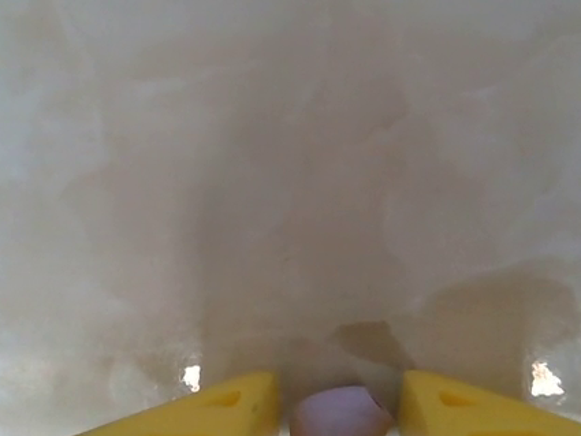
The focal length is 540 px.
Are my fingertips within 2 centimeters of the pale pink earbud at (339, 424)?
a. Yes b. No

a.

